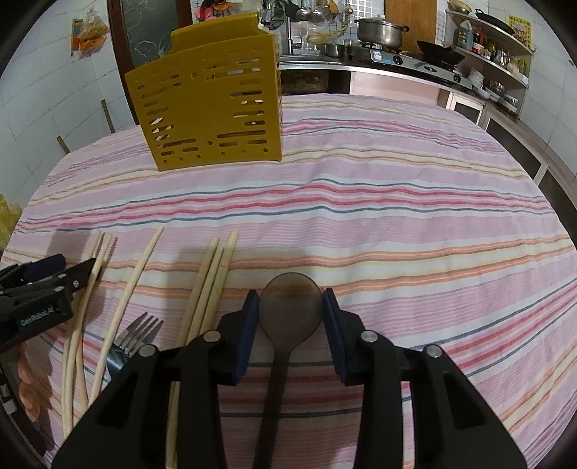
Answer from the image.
> I'm checking: the surface at [268, 363] further than 8 inches from the camera?
A. Yes
B. No
B.
> In this photo, does the surface at [142, 119] lie less than 3.3 inches from the point the shot was taken from?
A. Yes
B. No
B.
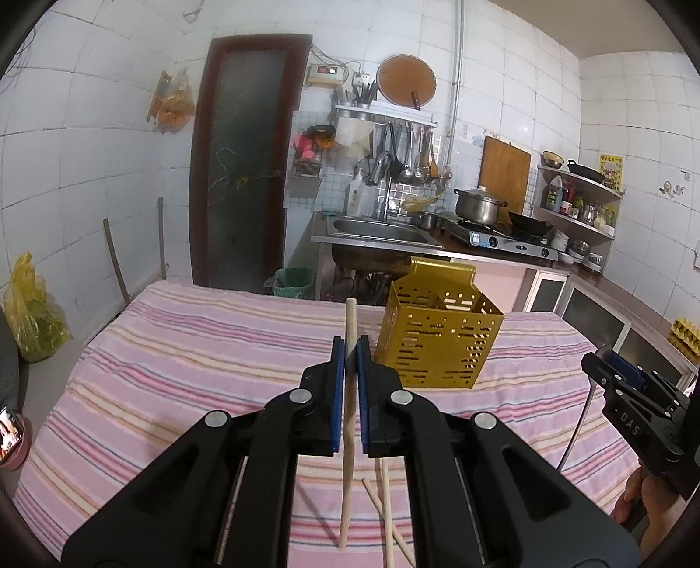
> I'm checking: the surface at [396, 315] further than 6 inches from the camera?
A. Yes
B. No
A.
> In this photo, does the surface at [148, 219] lie less than 30 inches from the point the shot was taken from?
A. Yes
B. No
B.
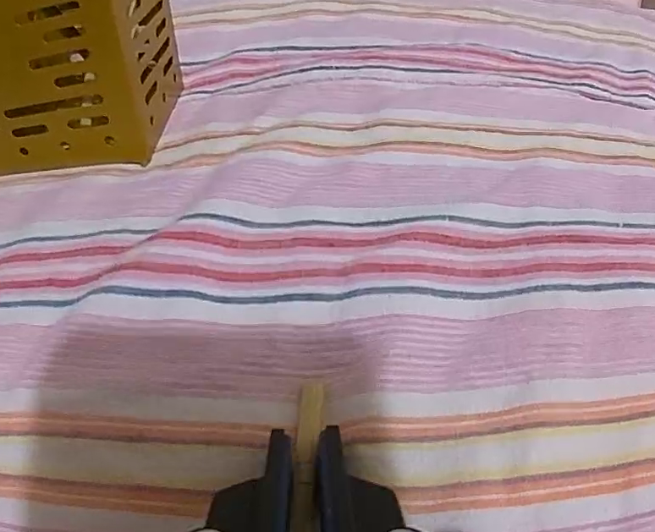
> I'm checking: the surface at [476, 507] further than 10 inches from the camera?
A. No
B. Yes
A.
> In this photo, does the surface at [156, 91] lie less than 4.1 inches from the point the shot was taken from?
A. No
B. Yes
A.
